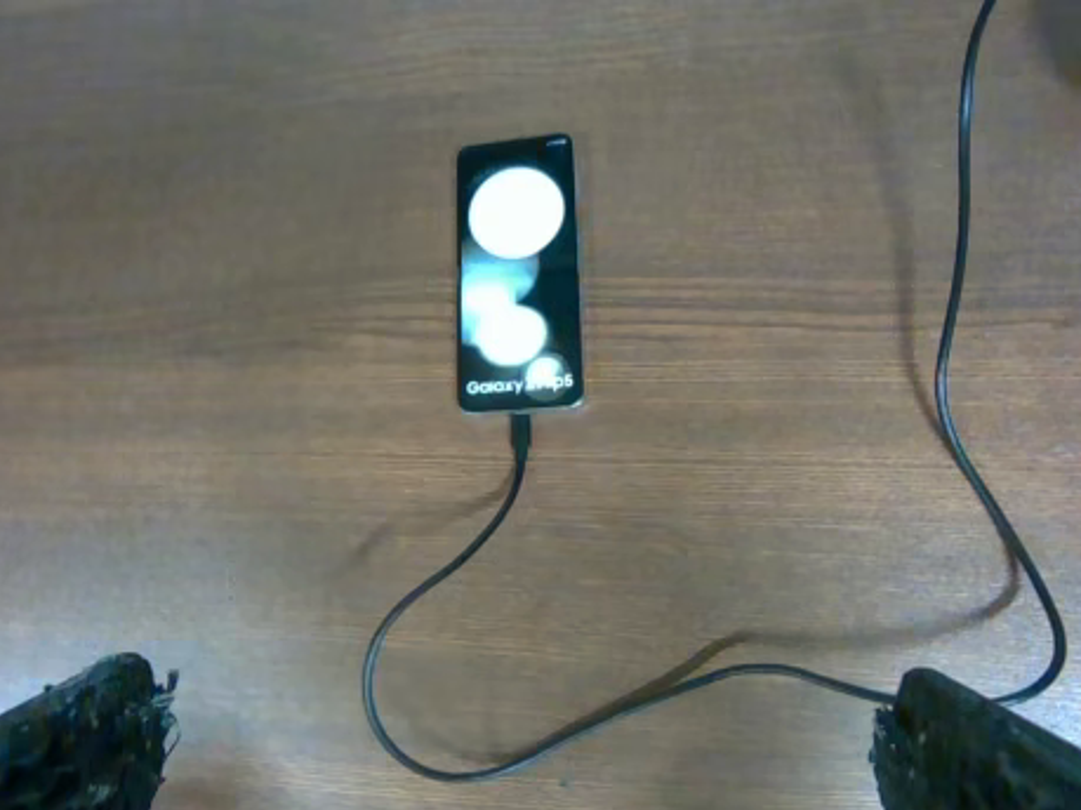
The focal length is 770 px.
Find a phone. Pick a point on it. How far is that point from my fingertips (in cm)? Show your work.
Where the fingertips would meet: pixel (528, 702), depth ≈ 9.5 cm
Phone: pixel (519, 201), depth ≈ 45.0 cm
Forward = object depth − fingertip depth = 45.0 − 9.5 = 35.5 cm
Right of the fingertips ≈ -0.6 cm
Down from the fingertips ≈ -16.5 cm
Distance = √(forward² + right² + down²) = √(35.5² + (-0.6)² + (-16.5)²) = 39.2 cm
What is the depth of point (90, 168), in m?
0.527
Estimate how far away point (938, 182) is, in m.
0.410
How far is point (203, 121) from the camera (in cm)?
51.6
